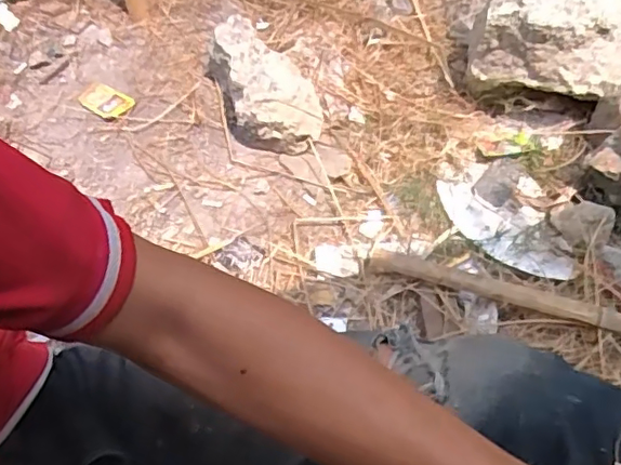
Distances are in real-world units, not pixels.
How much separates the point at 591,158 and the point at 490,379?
1.961ft

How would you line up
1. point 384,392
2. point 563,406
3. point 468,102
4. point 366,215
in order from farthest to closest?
1. point 468,102
2. point 366,215
3. point 563,406
4. point 384,392

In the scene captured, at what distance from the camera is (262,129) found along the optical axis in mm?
1104

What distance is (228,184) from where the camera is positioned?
1123 mm

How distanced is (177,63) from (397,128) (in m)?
0.47

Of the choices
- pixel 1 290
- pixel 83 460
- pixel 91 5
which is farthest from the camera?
pixel 91 5

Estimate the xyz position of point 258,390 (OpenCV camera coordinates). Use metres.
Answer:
(-0.030, 0.089, 0.348)

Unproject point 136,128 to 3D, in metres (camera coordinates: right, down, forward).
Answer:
(-0.331, -0.199, 1.178)

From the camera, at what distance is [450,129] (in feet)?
3.83

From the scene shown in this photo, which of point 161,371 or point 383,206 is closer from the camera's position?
point 161,371

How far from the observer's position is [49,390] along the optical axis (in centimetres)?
50.0

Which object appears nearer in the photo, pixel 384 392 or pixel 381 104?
pixel 384 392

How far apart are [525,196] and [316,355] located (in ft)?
2.72

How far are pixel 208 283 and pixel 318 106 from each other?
84.1cm

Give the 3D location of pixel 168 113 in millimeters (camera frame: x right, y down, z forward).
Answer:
(-271, -227, 1175)

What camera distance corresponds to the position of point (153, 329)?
346mm

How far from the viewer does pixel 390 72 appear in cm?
125.3

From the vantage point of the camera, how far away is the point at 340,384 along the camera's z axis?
0.34 meters

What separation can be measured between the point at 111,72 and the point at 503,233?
0.81 meters

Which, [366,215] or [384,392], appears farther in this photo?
[366,215]

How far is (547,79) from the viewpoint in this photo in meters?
1.08

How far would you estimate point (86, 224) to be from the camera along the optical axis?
313 millimetres

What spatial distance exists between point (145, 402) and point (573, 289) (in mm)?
687
